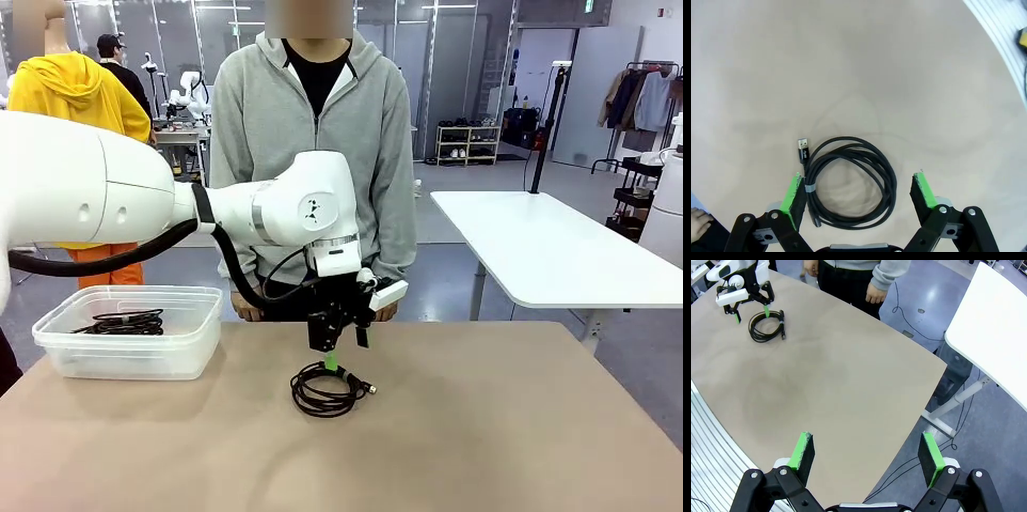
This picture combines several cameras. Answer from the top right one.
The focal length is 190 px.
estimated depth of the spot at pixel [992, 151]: 0.274 m
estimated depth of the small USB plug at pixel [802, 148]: 0.247 m
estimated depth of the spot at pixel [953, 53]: 0.240 m
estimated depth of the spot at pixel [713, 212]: 0.265 m
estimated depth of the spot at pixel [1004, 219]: 0.313 m
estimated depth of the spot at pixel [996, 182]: 0.288 m
